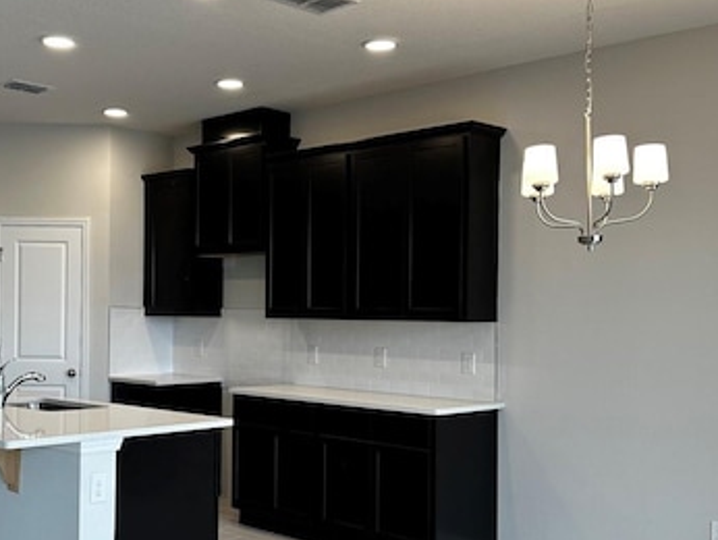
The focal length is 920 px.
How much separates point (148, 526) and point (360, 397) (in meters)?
1.90

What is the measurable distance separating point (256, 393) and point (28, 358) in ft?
7.03

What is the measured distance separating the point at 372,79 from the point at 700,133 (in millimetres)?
1899

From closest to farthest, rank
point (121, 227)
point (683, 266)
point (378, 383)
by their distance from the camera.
point (683, 266), point (378, 383), point (121, 227)

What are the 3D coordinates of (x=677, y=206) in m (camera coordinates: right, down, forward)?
(1.56, -0.31, 4.83)

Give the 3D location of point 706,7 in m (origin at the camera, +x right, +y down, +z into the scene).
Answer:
(1.56, -1.19, 4.48)

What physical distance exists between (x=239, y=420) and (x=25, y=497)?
213 cm

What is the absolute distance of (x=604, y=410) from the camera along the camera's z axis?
5014 mm

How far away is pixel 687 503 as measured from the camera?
4.70 metres

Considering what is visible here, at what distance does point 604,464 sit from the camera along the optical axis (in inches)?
197

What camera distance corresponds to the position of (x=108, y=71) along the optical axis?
5433 mm

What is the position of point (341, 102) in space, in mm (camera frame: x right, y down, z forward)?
(-132, -1120, 6272)

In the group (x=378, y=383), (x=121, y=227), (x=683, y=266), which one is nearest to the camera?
(x=683, y=266)

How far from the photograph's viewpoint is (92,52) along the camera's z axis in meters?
5.03

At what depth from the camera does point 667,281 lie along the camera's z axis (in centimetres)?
484

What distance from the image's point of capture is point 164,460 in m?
3.98

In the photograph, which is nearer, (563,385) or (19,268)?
(563,385)

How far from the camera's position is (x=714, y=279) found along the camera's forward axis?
15.4 ft

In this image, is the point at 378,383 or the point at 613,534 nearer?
the point at 613,534

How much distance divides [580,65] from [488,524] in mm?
2591

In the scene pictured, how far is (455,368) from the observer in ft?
18.4

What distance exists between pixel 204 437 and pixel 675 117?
111 inches

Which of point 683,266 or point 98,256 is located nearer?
point 683,266
